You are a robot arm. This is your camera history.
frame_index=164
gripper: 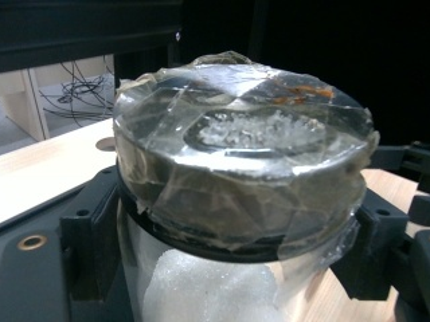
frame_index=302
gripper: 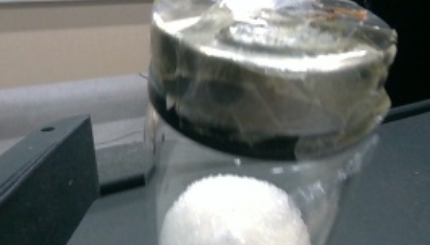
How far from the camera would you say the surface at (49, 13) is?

134.9 centimetres

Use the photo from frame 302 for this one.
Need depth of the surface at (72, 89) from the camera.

216.4 centimetres

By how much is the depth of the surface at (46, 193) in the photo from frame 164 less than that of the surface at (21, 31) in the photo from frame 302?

96.2 centimetres

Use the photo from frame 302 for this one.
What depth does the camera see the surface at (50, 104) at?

204.1 centimetres

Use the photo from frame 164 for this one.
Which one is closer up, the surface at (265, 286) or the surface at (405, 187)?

The surface at (265, 286)

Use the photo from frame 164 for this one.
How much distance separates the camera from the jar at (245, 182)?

5.3 centimetres

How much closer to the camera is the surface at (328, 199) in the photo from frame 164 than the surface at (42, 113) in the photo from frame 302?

192.2 centimetres

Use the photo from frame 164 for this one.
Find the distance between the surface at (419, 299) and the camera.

6.6 centimetres

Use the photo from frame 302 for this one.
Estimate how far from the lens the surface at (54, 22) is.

137.2 centimetres

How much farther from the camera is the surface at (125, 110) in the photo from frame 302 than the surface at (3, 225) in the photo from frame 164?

169.1 centimetres

